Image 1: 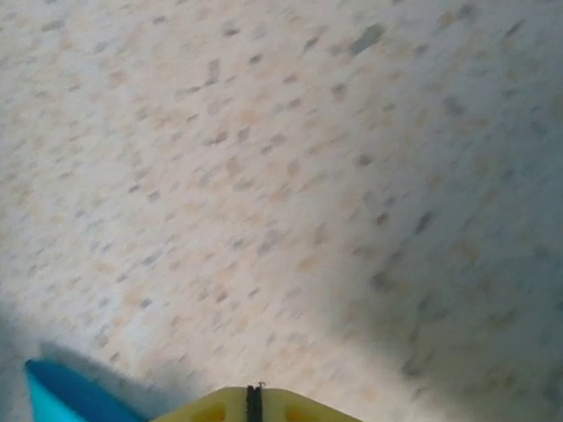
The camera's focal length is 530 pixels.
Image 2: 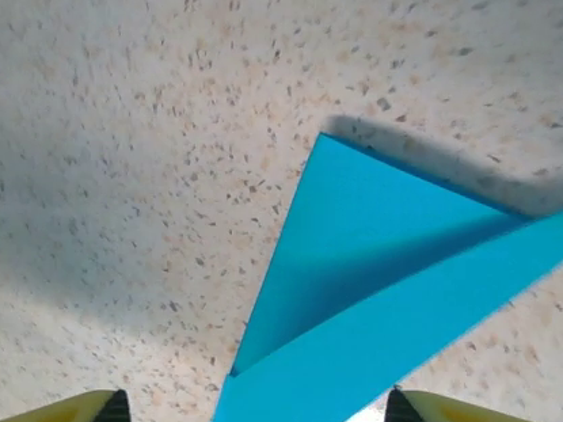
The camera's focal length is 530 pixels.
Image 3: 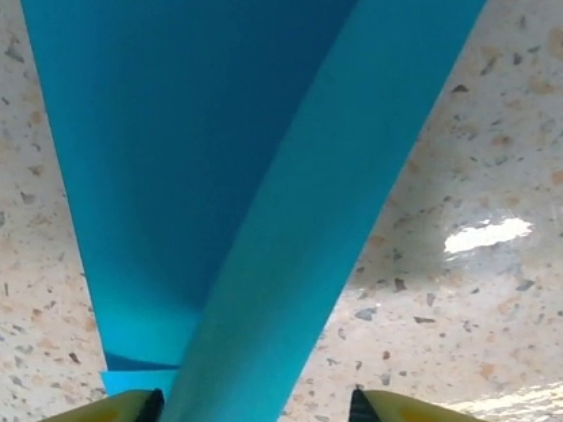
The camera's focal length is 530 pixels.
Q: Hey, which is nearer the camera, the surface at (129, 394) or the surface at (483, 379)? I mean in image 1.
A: the surface at (483, 379)
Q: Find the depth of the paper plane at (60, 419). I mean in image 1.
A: about 16.1cm
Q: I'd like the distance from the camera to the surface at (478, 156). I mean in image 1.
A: about 8.7cm
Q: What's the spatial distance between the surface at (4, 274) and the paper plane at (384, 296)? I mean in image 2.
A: about 23.0cm
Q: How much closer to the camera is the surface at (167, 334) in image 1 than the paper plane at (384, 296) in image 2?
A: 2.9cm
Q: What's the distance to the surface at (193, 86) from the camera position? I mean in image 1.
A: about 12.5cm
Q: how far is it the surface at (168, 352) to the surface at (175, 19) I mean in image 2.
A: about 14.3cm
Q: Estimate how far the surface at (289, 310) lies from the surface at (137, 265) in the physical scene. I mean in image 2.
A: about 8.3cm
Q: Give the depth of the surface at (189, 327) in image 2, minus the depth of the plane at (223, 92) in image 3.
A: 13.2cm
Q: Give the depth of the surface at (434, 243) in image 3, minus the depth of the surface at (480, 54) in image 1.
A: 2.0cm
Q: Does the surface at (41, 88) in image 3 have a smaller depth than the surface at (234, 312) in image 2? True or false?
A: true
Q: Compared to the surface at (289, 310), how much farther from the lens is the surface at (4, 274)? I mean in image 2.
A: about 10.3cm
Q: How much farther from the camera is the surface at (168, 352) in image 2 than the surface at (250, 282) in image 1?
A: 11.3cm
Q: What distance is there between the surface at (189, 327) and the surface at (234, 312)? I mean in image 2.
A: about 2.6cm
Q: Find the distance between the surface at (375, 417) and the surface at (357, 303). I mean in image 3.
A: about 3.6cm
